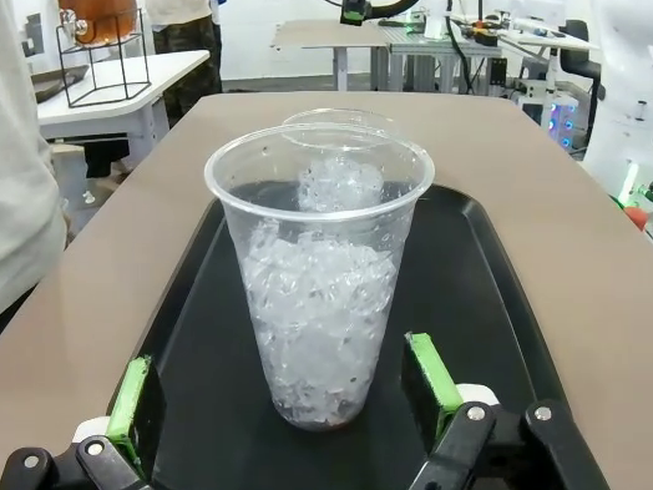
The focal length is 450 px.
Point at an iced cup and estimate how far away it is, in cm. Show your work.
Location: (317, 196)
Edges: (305, 125), (376, 361)
Size in the image = sqrt((376 - 305)^2 + (361 - 125)^2) = 246 px
Real size ≈ 12.1 cm
Distance = focal length * real size / size in the image = 450 * 12.1 / 246 = 22.1 cm
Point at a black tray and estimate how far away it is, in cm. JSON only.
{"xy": [228, 449], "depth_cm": 22.6}
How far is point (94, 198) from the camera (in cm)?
241.9
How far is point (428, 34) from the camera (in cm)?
204.6
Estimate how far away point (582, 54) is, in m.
2.425
